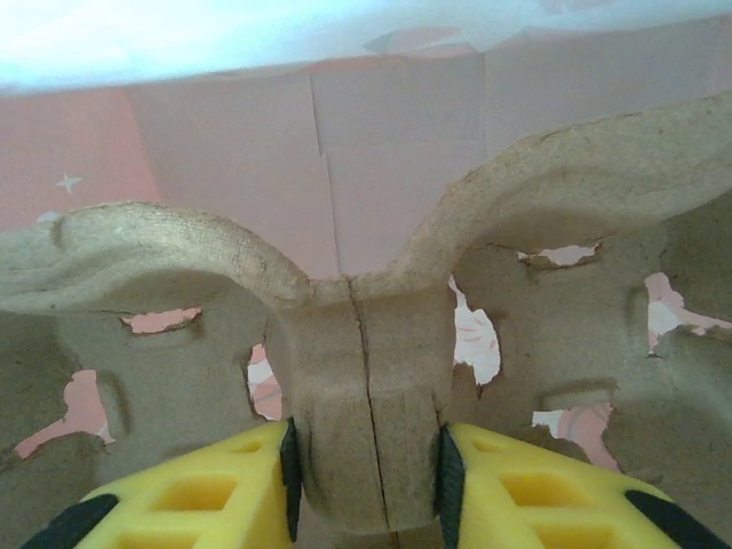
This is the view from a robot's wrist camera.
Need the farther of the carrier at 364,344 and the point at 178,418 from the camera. The point at 178,418.
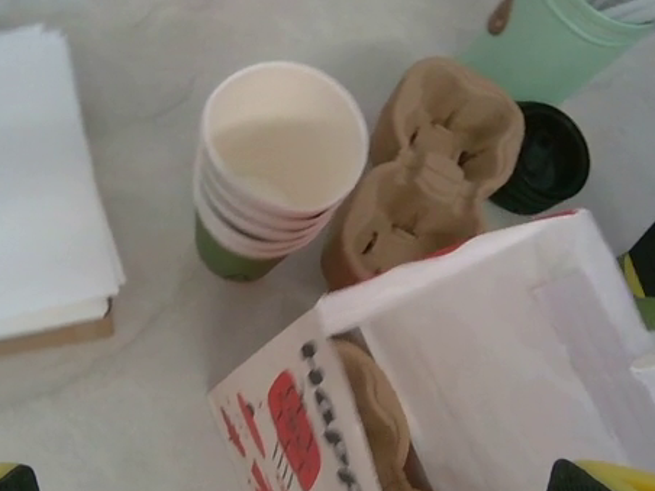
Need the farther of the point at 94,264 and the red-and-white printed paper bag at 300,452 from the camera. The point at 94,264.
